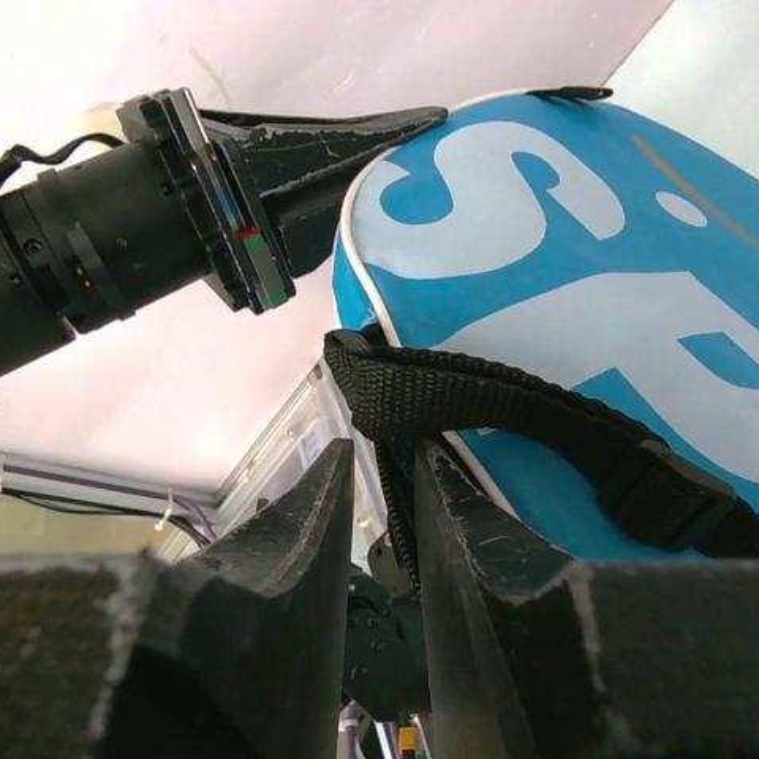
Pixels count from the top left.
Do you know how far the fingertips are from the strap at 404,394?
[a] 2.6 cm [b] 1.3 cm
[a] 2.6 cm
